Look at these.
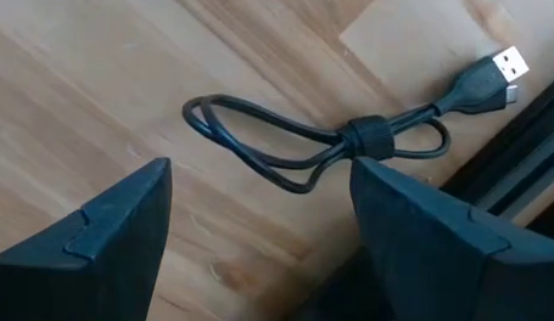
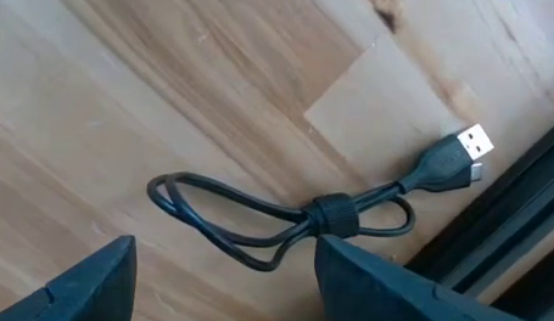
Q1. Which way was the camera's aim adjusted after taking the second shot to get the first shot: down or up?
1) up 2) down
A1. 2) down

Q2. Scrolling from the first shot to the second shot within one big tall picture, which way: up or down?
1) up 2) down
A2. 1) up

